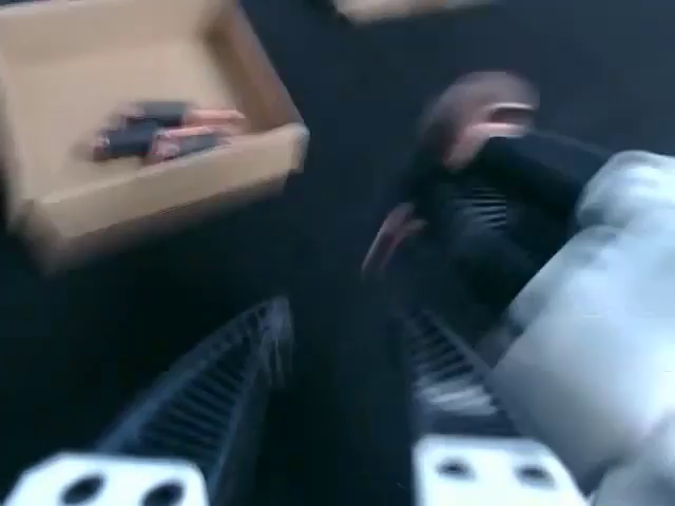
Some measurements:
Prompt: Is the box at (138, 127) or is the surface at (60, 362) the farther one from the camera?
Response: the box at (138, 127)

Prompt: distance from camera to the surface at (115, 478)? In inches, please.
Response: 2.8 inches

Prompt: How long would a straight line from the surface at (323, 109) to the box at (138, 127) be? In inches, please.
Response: 5.1 inches

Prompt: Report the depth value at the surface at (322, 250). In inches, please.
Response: 11.7 inches

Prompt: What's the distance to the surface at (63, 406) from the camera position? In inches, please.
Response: 9.2 inches

